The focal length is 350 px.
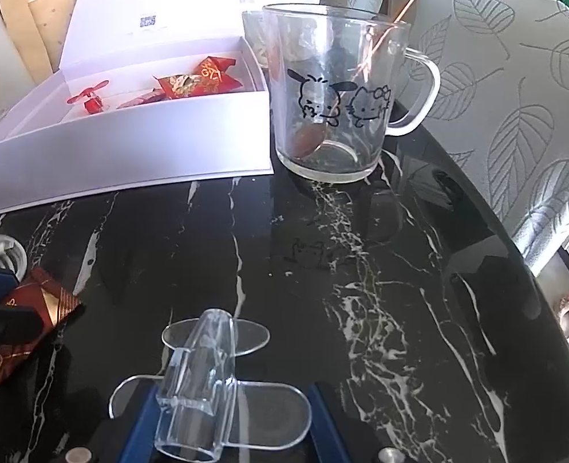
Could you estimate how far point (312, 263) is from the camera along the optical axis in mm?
177

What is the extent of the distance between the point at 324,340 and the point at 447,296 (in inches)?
2.85

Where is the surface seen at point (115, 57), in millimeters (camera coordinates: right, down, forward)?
(-185, -216, 345)

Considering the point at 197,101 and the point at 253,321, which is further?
the point at 197,101

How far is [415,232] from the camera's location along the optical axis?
0.660ft

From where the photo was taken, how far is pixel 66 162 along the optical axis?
0.201 meters

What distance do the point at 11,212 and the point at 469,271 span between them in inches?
12.48

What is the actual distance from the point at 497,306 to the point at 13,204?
12.94 inches

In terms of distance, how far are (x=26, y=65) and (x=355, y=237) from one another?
0.482 metres

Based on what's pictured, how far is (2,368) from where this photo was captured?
0.362ft

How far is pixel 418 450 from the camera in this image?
10.9cm

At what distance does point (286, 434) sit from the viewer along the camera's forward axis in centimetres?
11.2

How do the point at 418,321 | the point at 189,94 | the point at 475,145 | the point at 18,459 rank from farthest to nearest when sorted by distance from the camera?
1. the point at 475,145
2. the point at 189,94
3. the point at 418,321
4. the point at 18,459

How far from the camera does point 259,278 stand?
0.169 meters

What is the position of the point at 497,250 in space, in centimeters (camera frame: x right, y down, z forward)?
(13.7, 0.6, 19.6)

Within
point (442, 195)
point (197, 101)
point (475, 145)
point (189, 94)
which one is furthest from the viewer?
point (475, 145)

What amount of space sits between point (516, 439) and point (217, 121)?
23.0 centimetres

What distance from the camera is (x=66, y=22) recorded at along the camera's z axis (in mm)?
375

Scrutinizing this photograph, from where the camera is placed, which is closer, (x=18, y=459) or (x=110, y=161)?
(x=18, y=459)

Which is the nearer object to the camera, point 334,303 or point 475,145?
point 334,303

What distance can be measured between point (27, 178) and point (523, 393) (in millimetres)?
325

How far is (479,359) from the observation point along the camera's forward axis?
0.139 m

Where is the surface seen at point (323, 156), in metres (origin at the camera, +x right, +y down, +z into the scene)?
(0.025, -0.046, 0.213)
